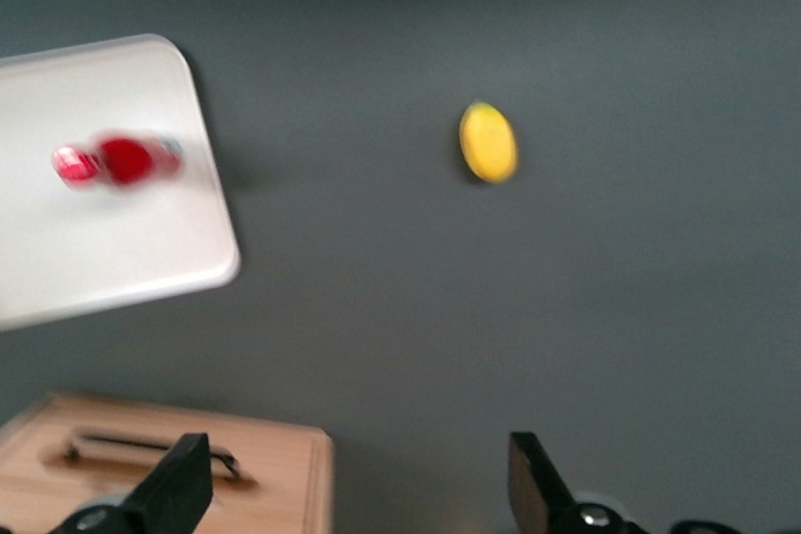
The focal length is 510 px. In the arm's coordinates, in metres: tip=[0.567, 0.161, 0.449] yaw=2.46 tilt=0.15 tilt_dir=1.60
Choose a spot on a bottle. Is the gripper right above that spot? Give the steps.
Bottle: pixel (121, 162)
Going straight down, the gripper lands at: (340, 222)
Gap right in the picture ≈ -0.191 m
Gap up in the picture ≈ 0.077 m
Picture right, in the arm's axes = (cos(yaw), sin(yaw)) = (cos(2.46), sin(2.46)) = (-0.777, 0.630)
Picture up, in the arm's axes = (-sin(yaw), cos(yaw)) = (-0.630, -0.777)
Move = gap right × picture right + gap up × picture up = -0.191 × (-0.777, 0.630) + 0.077 × (-0.630, -0.777) = (0.100, -0.180) m
Target = tip + move = (0.567, 0.161) + (0.100, -0.180) = (0.667, -0.019) m
Distance to move = √(0.100² + (-0.180)²) = 0.206 m
Lined up (within 0.02 m)? 0.206 ≥ 0.02, so no
